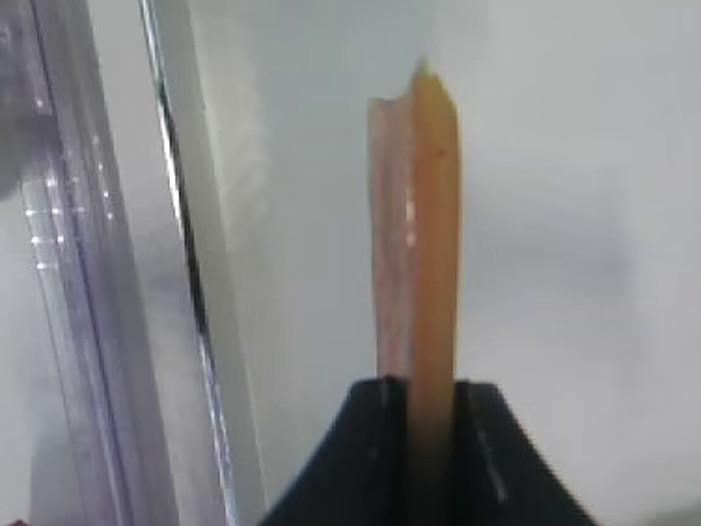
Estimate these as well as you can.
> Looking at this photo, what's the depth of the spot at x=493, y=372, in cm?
It's about 26.2 cm away.
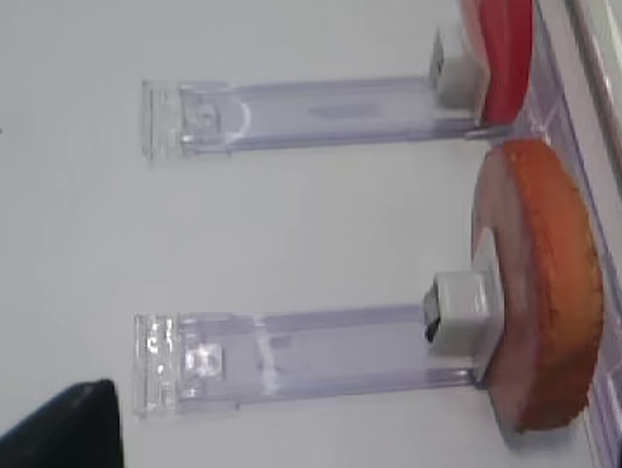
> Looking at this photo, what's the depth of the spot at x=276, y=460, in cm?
It's about 30.3 cm away.
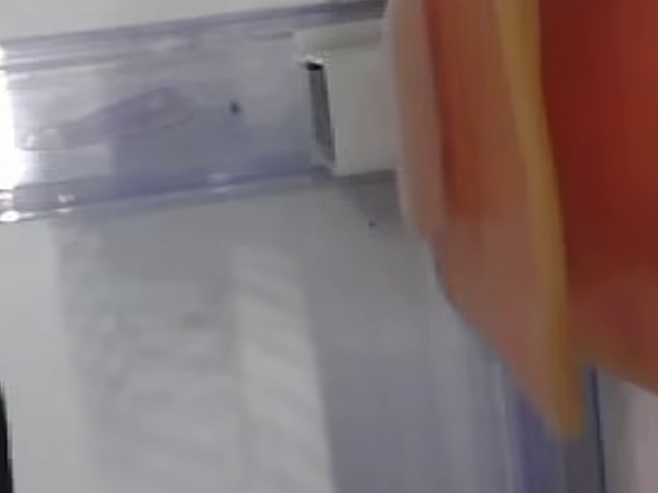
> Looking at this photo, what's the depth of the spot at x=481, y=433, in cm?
It's about 25.7 cm away.
